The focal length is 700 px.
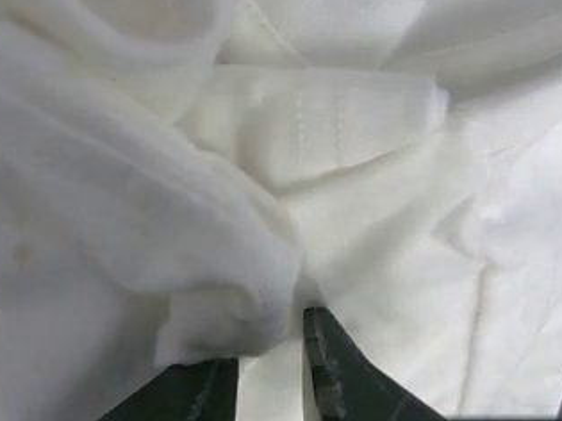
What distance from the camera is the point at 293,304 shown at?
13.7 cm

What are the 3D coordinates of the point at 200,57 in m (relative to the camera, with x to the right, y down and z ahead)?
(-0.012, -0.022, 0.102)

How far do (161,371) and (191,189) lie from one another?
2.6 cm

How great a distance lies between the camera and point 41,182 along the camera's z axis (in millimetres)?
98

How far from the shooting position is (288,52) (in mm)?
121

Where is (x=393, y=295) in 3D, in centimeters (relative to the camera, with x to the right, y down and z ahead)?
(2.3, 1.7, 14.1)

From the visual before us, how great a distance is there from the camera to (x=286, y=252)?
0.374ft

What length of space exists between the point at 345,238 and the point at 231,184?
0.112 feet

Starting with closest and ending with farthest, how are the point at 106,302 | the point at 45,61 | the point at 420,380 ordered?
the point at 45,61 < the point at 106,302 < the point at 420,380

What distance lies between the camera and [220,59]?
0.117 metres

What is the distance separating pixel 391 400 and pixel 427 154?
0.174ft

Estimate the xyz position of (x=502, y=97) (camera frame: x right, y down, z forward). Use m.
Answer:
(0.041, -0.021, 0.131)

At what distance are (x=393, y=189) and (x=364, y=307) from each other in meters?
0.027

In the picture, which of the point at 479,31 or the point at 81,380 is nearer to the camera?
the point at 81,380

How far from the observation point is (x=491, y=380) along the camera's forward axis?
176 millimetres

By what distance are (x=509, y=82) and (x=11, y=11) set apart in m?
0.090

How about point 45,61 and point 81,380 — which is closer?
point 45,61

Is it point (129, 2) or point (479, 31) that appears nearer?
point (129, 2)

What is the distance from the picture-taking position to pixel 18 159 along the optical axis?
0.314 feet

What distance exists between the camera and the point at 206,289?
0.112 meters

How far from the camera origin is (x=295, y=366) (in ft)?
0.494

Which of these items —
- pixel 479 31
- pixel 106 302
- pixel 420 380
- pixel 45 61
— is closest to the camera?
pixel 45 61

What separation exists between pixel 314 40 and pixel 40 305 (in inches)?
2.51
